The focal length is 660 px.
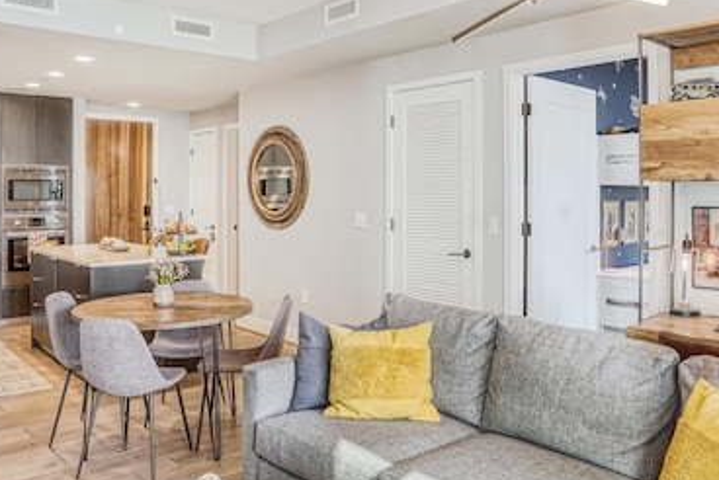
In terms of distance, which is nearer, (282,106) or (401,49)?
(401,49)

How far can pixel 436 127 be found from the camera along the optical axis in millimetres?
4880

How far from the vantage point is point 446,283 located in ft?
16.1

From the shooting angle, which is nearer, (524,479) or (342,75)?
(524,479)

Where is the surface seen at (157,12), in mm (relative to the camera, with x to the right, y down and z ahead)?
(-1488, -1674, 4786)

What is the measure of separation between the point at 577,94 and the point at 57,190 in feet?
18.4

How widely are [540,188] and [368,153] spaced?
1.52 meters

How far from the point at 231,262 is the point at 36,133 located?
2.59 m

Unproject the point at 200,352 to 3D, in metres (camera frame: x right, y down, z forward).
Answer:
(-1.00, 0.70, 4.15)

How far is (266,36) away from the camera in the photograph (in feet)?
17.2

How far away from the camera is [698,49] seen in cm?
348

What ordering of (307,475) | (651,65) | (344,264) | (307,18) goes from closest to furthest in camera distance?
(307,475) < (651,65) < (307,18) < (344,264)

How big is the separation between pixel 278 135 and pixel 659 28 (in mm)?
3679

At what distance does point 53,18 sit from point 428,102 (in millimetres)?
2659

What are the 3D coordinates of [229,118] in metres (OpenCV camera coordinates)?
(-1.57, -1.47, 7.89)

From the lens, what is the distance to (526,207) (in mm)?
4446

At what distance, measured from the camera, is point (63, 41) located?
467cm

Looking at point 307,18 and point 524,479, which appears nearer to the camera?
point 524,479

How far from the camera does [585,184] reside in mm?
4964

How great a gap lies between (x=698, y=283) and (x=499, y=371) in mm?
1562

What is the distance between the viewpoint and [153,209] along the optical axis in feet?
28.1

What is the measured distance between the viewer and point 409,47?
4888 mm

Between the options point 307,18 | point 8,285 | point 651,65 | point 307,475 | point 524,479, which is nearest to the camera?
point 524,479
